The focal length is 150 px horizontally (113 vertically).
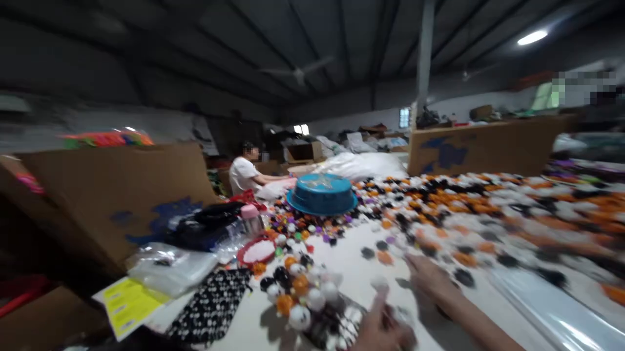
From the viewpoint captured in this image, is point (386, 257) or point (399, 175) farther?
point (399, 175)

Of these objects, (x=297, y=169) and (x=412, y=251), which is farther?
(x=297, y=169)

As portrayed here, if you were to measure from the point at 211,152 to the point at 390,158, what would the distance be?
5376mm

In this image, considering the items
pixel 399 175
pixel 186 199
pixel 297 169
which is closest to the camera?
pixel 186 199

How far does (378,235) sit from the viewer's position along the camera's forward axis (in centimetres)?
62.5

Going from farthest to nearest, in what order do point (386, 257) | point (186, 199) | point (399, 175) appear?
point (399, 175)
point (186, 199)
point (386, 257)

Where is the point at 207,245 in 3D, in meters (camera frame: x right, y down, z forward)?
(-0.394, 0.364, 0.609)

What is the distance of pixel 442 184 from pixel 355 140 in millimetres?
3128

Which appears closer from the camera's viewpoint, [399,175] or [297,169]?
[399,175]

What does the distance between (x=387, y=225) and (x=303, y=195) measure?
0.414 meters

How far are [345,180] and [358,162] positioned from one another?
0.480 metres

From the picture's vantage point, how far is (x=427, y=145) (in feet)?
3.575

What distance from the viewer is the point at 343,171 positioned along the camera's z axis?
1.158m

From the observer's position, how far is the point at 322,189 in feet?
2.452

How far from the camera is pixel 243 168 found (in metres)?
1.412

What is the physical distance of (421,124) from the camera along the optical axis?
207.6cm

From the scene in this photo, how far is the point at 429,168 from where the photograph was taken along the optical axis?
1.186 metres

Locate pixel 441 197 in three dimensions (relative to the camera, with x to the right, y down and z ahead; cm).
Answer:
(66.6, 14.2, 77.0)

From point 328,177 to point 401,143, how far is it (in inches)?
124.32

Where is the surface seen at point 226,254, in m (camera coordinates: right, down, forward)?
(-0.310, 0.398, 0.590)

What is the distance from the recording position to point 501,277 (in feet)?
1.332

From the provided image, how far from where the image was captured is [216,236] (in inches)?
24.99

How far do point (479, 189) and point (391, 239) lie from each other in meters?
0.570
